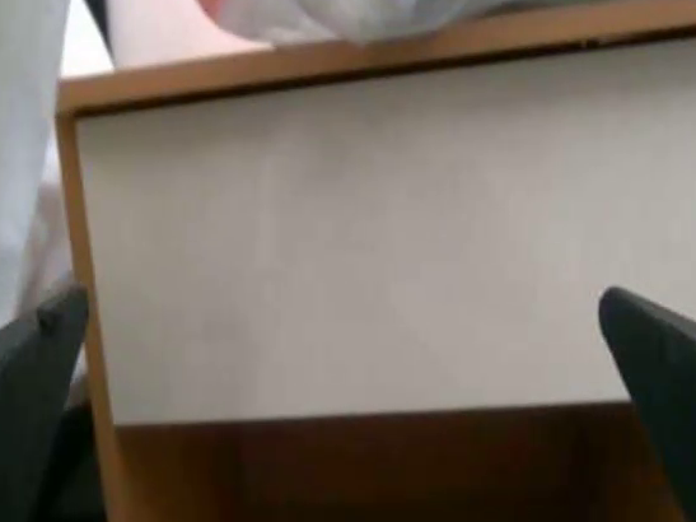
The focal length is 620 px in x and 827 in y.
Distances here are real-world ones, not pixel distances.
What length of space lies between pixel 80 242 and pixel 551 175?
0.891 feet

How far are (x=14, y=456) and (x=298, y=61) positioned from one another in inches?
10.10

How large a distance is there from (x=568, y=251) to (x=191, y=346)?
219 millimetres

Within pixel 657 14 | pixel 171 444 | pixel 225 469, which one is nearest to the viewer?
pixel 657 14

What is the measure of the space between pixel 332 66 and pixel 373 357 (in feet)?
0.411

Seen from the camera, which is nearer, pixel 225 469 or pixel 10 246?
pixel 10 246

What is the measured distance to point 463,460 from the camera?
70.0 cm

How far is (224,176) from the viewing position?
35.2 centimetres

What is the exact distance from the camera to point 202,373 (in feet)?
1.246

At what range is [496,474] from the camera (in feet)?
2.293

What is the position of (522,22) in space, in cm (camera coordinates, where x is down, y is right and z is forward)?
(-8.8, 8.5, 31.9)

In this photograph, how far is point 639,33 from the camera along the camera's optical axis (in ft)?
1.049

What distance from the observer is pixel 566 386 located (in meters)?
0.359

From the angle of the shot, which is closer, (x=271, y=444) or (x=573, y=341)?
(x=573, y=341)

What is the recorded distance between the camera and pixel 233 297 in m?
0.367

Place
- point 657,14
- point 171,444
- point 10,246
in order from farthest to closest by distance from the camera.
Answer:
point 171,444 > point 657,14 > point 10,246

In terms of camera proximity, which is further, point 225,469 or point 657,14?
point 225,469

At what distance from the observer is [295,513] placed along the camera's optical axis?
27.92 inches

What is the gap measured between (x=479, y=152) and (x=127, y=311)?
218 mm

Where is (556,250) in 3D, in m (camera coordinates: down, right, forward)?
(-0.004, 0.110, 0.346)

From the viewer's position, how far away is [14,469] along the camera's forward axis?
0.093 metres

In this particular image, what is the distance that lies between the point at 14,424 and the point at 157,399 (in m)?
0.305

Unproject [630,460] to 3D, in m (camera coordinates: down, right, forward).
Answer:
(0.123, 0.229, 0.530)
